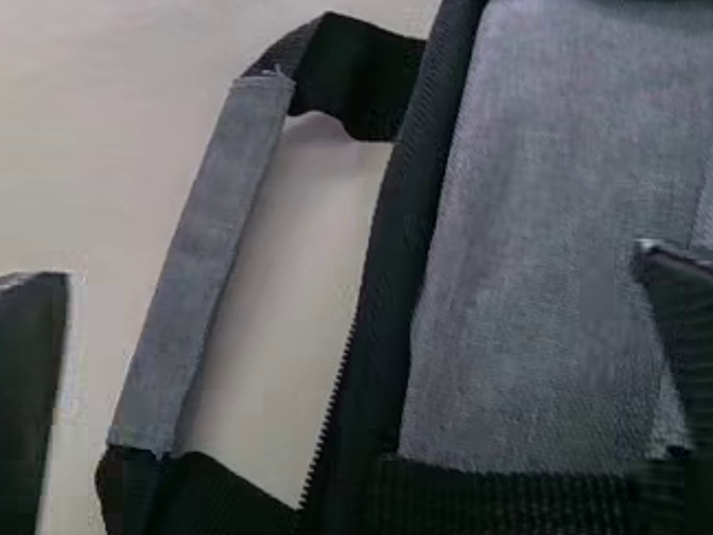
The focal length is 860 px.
Between the black zipper @ x=352, y=415 and the surface at x=481, y=319, what's the distance (inches)? A rough figure will do. ~1 inch
does the surface at x=268, y=397 sit further than 20 inches away from the lens
Return a boolean. False
What's the camera's distance to the surface at x=213, y=503 (inches)? A rough figure will do. ~7 inches
Depth estimate for the black zipper @ x=352, y=415, please. I need it in inches. A rough figure will do. ~5 inches
Can you tell how far the surface at x=93, y=90 is from the camera (inches)? A rough figure will do. ~10 inches
Compute the depth of the surface at x=481, y=319 in camera coordinates. I need it in inches. A rough figure will do. ~6 inches
distance camera the surface at x=597, y=145
I need it in inches. A rough figure will do. ~6 inches
Find the distance between the surface at x=393, y=226 and the camera. I need it in inches. A rough figure will do. ~6 inches
